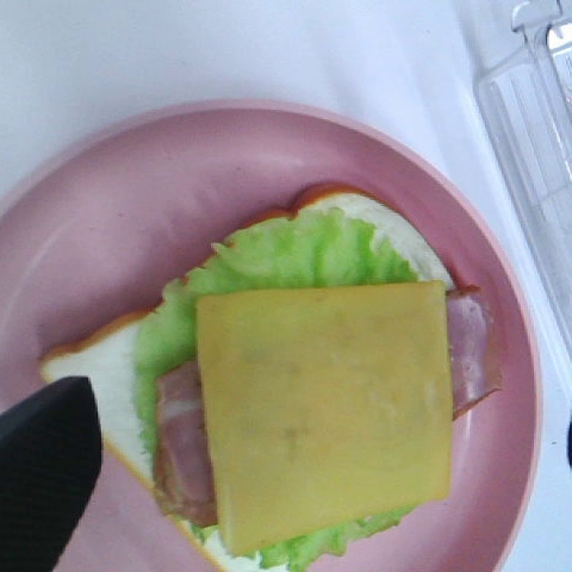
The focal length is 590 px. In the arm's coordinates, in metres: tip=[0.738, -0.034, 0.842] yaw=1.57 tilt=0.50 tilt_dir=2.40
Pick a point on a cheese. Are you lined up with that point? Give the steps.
Cheese: at (328, 380)
Spot straight below the gripper: (257, 360)
Error right in the image ≈ 0.023 m
Error up in the image ≈ -0.008 m
Image right, in the arm's axes = (cos(yaw), sin(yaw)) = (cos(1.57), sin(1.57)) = (0.001, 1.000)
Image up, in the arm's axes = (-sin(yaw), cos(yaw)) = (-1.000, 0.001)
Move = error right × image right + error up × image up = 0.023 × (0.001, 1.000) + (-0.008) × (-1.000, 0.001) = (0.008, 0.023) m
Goal = tip + move = (0.738, -0.034) + (0.008, 0.023) = (0.746, -0.011) m
Length of the move = √(0.008² + 0.023²) = 0.024 m
Lined up (within 0.02 m)? 0.024 ≥ 0.02, so no
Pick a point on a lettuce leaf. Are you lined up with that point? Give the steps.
Lettuce leaf: at (311, 249)
Spot straight below the gripper: (257, 360)
Error right in the image ≈ 0.022 m
Error up in the image ≈ 0.035 m
Image right, in the arm's axes = (cos(yaw), sin(yaw)) = (cos(1.57), sin(1.57)) = (0.001, 1.000)
Image up, in the arm's axes = (-sin(yaw), cos(yaw)) = (-1.000, 0.001)
Move = error right × image right + error up × image up = 0.022 × (0.001, 1.000) + 0.035 × (-1.000, 0.001) = (-0.035, 0.022) m
Goal = tip + move = (0.738, -0.034) + (-0.035, 0.022) = (0.703, -0.012) m
Length of the move = √((-0.035)² + 0.022²) = 0.041 m
Lined up (within 0.02 m)? 0.041 ≥ 0.02, so no
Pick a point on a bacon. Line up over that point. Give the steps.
Bacon: at (185, 493)
Spot straight below the gripper: (257, 360)
Error right in the image ≈ -0.020 m
Error up in the image ≈ -0.040 m
Image right, in the arm's axes = (cos(yaw), sin(yaw)) = (cos(1.57), sin(1.57)) = (0.001, 1.000)
Image up, in the arm's axes = (-sin(yaw), cos(yaw)) = (-1.000, 0.001)
Move = error right × image right + error up × image up = -0.020 × (0.001, 1.000) + (-0.040) × (-1.000, 0.001) = (0.040, -0.020) m
Goal = tip + move = (0.738, -0.034) + (0.040, -0.020) = (0.778, -0.054) m
Length of the move = √(0.040² + (-0.020)²) = 0.045 m
Lined up already (within 0.02 m)? 0.045 ≥ 0.02, so no
